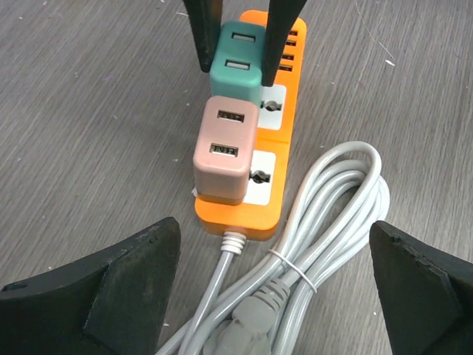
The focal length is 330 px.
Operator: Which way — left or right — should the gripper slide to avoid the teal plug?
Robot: right
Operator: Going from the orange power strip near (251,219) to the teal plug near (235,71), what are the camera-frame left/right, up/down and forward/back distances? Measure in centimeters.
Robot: left 0.6 centimetres, up 7.5 centimetres, back 2.0 centimetres
